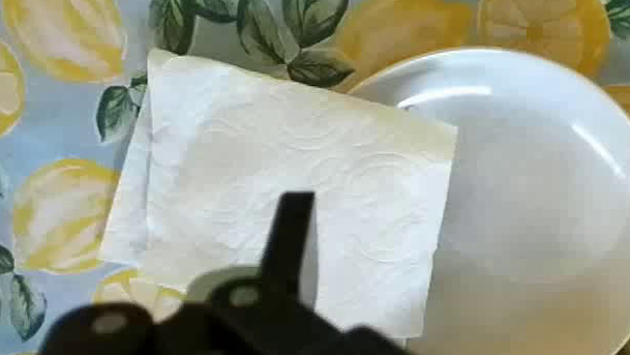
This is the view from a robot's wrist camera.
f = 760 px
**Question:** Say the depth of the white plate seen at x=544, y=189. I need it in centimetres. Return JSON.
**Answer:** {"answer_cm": 42.6}

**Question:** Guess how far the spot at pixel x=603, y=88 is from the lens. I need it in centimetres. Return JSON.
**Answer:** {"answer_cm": 41.2}

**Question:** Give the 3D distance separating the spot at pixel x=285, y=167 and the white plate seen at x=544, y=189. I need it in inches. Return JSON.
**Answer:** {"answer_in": 5.8}

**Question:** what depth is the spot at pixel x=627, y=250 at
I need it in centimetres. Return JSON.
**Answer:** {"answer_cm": 42.5}

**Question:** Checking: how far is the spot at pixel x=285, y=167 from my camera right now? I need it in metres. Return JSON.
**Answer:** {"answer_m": 0.407}

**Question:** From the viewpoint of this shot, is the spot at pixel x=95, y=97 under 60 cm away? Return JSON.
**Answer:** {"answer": true}

